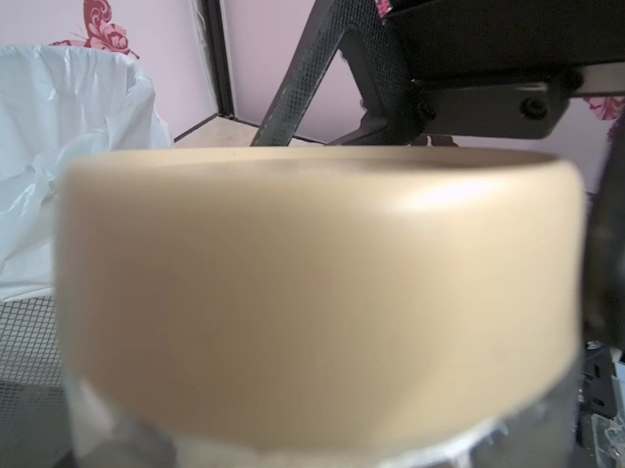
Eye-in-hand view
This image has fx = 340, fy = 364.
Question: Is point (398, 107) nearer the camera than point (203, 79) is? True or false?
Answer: True.

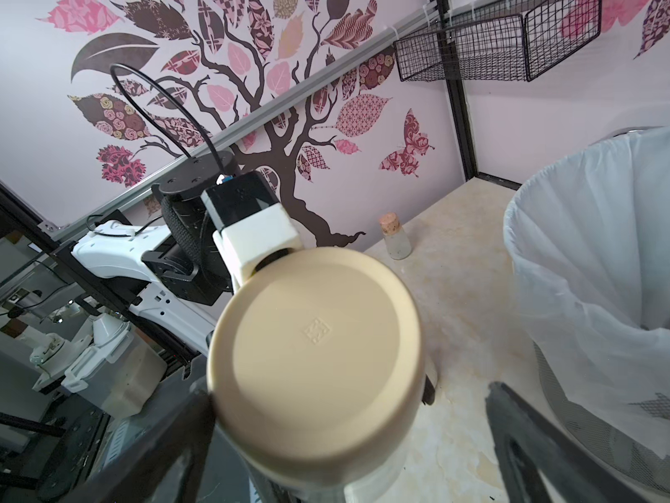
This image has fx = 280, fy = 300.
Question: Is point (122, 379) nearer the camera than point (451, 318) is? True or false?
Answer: False.

